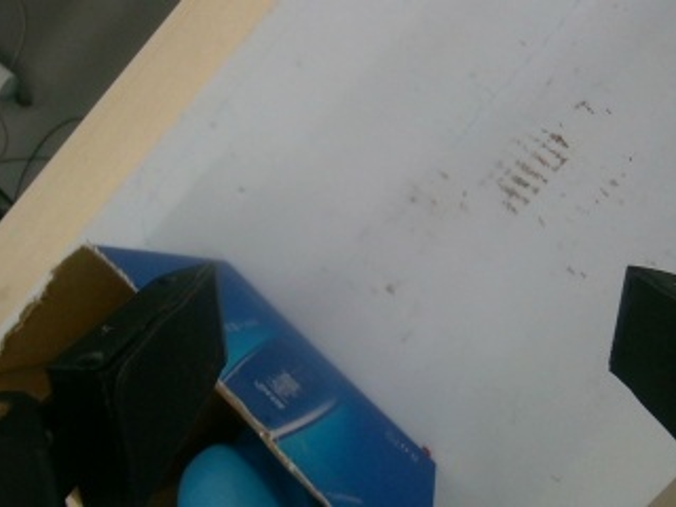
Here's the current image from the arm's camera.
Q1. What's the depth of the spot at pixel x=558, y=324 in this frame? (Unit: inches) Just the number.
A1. 13.7

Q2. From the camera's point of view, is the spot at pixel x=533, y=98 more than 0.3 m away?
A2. Yes.

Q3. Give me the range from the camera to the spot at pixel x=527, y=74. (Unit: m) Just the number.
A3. 0.359

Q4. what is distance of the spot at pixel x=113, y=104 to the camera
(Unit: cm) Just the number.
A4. 46.3

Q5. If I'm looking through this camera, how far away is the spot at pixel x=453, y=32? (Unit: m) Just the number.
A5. 0.373

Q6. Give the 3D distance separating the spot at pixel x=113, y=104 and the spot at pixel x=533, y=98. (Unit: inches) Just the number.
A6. 15.5

